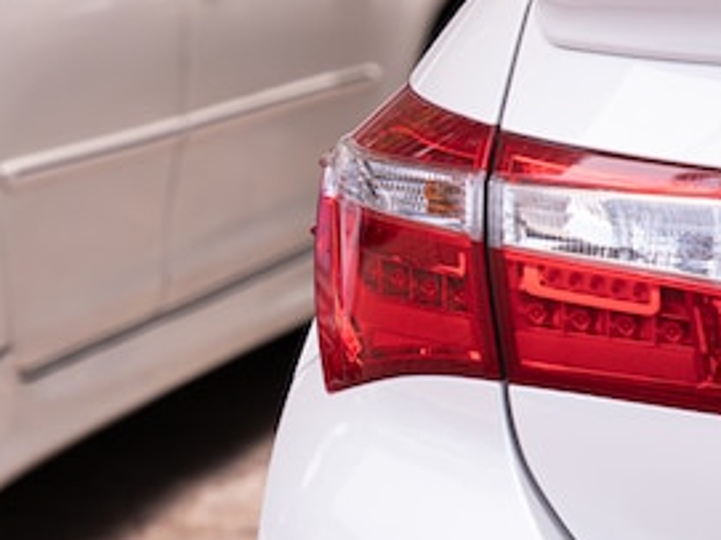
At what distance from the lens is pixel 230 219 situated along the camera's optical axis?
16.3 ft

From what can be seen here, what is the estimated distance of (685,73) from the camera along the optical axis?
1.98m

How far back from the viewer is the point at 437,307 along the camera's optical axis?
2110 mm

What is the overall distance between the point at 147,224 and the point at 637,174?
2716 mm

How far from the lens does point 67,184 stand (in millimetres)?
4320

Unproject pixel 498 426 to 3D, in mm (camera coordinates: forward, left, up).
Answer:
(2038, -105, -119)

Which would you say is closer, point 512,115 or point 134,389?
point 512,115

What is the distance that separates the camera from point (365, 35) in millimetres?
5475

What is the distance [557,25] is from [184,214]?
2.71 meters

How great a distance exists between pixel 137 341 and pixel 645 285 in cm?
278

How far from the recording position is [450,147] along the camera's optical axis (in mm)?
2133

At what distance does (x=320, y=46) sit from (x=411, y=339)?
10.4 ft

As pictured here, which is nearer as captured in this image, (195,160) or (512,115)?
(512,115)

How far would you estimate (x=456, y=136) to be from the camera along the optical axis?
7.00 feet

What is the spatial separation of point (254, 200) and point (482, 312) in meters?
3.00

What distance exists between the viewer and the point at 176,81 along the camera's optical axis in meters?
4.67

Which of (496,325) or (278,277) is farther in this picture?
(278,277)

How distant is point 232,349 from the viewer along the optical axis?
16.7 ft

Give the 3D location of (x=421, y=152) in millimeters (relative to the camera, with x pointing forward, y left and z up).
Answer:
(2171, -50, 95)

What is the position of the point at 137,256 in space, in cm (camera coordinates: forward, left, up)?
(460, 39, 2)

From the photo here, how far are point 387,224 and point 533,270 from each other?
19 cm
